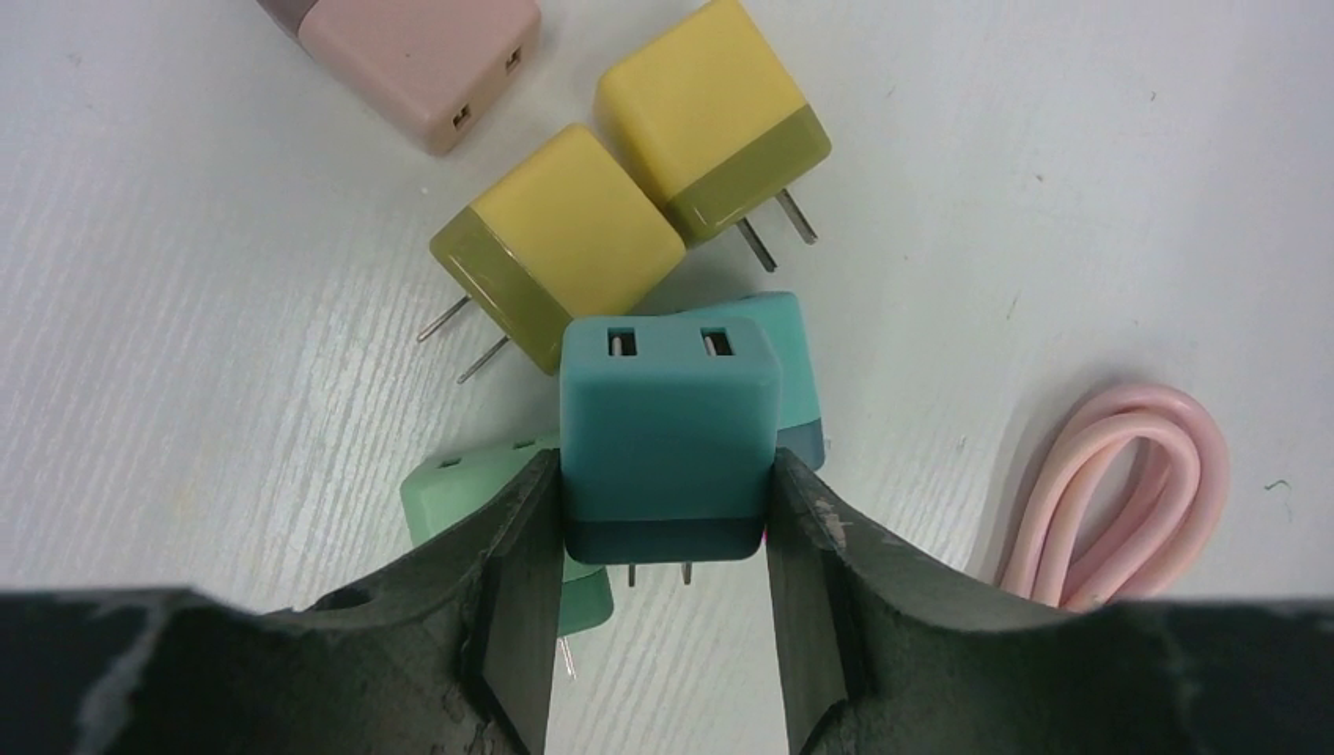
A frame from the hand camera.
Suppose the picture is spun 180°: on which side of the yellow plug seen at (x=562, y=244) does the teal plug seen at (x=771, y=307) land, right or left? left
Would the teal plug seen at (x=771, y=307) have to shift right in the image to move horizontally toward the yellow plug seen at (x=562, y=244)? no
